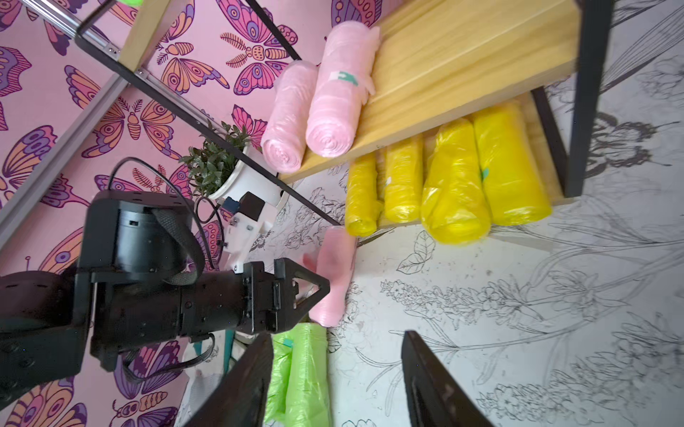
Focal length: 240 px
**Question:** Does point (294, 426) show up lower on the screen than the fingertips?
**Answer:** yes

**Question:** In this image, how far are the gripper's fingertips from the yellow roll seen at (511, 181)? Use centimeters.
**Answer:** 25.2 centimeters

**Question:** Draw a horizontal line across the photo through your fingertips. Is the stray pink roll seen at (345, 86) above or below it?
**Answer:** above

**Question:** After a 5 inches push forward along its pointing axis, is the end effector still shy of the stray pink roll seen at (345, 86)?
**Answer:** yes

